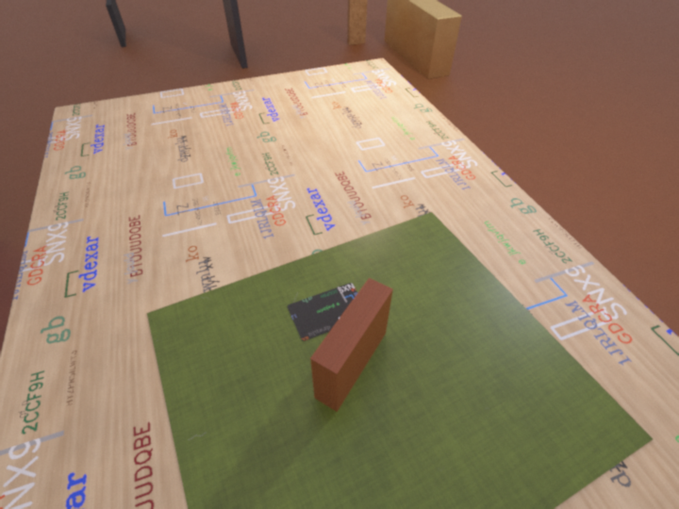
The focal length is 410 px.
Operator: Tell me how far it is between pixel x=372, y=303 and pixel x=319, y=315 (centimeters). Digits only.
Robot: 10.6
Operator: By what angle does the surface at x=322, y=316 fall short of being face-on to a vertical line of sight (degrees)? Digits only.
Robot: 0
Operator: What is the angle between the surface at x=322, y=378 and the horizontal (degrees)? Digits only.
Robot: 90
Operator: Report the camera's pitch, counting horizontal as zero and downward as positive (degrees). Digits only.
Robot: 47
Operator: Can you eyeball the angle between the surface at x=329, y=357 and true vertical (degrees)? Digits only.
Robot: 90
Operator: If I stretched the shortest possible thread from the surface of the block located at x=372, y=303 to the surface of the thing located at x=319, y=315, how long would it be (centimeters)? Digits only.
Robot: 0.6
